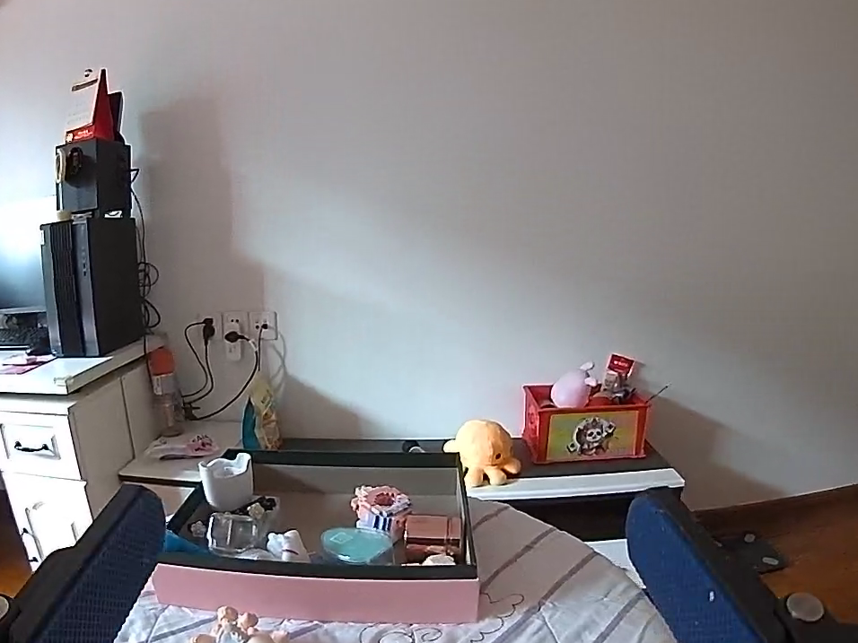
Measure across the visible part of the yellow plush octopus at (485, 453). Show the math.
Actual size ≈ 18.3 cm
Edge pixels: (465, 423), (504, 483)
Size in the image = √((504 - 465)² + (483 - 423)²) = 72 px
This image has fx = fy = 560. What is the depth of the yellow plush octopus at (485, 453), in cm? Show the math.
Distance = focal length × actual size / size in the image = 560 × 18.3 / 72 = 142.3 cm
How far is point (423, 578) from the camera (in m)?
0.406
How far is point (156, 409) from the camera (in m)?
1.543
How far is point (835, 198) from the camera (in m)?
1.459
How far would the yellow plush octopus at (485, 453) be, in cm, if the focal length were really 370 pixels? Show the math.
Distance = focal length × actual size / size in the image = 370 × 18.3 / 72 = 94.0 cm
